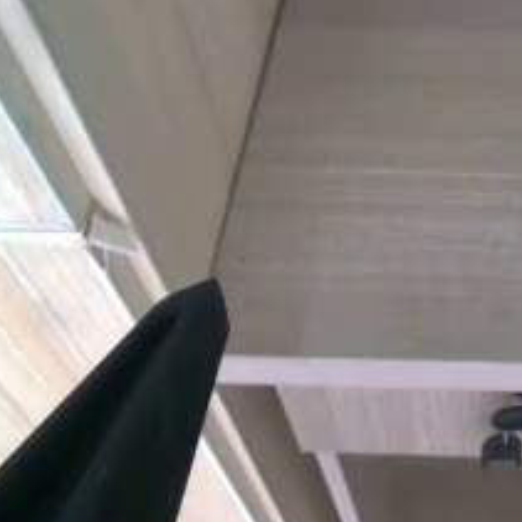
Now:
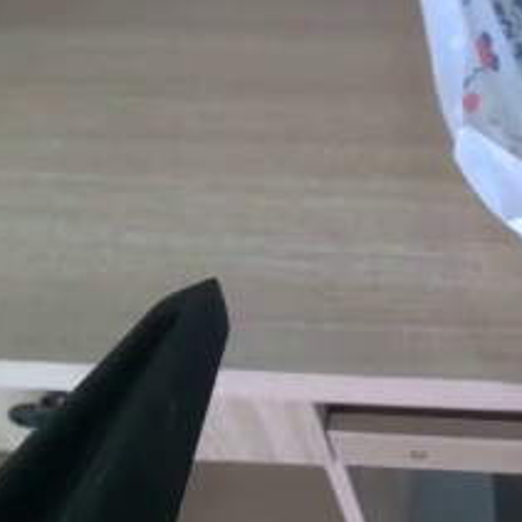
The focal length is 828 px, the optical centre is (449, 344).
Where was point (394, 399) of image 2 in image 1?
out of view
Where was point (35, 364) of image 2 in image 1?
out of view
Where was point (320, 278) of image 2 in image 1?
out of view
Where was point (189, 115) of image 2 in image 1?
out of view
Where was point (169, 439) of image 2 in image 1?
on the gripper
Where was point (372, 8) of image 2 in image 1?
out of view
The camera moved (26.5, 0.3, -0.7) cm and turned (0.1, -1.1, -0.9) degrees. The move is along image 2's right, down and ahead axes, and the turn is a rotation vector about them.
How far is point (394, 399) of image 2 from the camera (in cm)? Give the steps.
Match in image 1: out of view, so can't triangulate
Estimated depth ≈ 40.7 cm
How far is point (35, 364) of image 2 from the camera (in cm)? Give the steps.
Match in image 1: out of view, so can't triangulate
Estimated depth ≈ 40.6 cm
